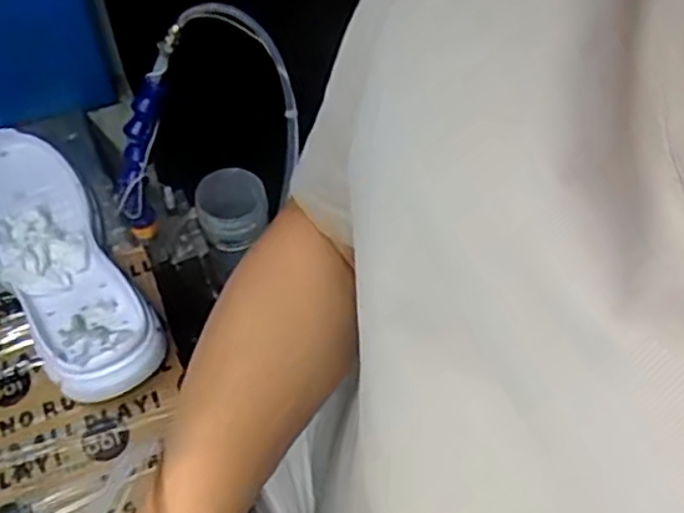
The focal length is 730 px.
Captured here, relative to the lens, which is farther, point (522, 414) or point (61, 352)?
point (61, 352)

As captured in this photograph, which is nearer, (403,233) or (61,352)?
(403,233)

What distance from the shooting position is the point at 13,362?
582 mm

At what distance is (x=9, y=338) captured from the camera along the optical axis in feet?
1.956

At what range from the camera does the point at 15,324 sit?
1.987 feet

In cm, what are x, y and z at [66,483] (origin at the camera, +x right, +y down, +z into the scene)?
(-19.7, 16.3, 52.9)

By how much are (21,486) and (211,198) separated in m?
0.347

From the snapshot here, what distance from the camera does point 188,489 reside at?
1.099 feet

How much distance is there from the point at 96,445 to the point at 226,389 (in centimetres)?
23.2

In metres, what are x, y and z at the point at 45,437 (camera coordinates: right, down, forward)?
(-0.220, 0.134, 0.548)

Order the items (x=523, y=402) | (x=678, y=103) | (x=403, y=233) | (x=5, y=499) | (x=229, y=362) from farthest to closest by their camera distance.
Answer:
(x=5, y=499), (x=229, y=362), (x=403, y=233), (x=523, y=402), (x=678, y=103)

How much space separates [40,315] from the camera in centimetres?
58.5

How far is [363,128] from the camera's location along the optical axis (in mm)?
307

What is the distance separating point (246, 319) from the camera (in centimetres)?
38.3

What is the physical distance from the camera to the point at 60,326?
1.895 feet

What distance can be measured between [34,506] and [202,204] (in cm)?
35.1

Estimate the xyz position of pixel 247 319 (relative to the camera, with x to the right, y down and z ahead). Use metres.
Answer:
(-0.049, 0.033, 0.382)

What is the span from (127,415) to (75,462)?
0.159 ft

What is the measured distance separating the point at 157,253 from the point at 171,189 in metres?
0.069

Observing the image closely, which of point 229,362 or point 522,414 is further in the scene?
point 229,362

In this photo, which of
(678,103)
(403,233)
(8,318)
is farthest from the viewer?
(8,318)

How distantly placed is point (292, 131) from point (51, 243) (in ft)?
0.716

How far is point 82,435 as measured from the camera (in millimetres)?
549
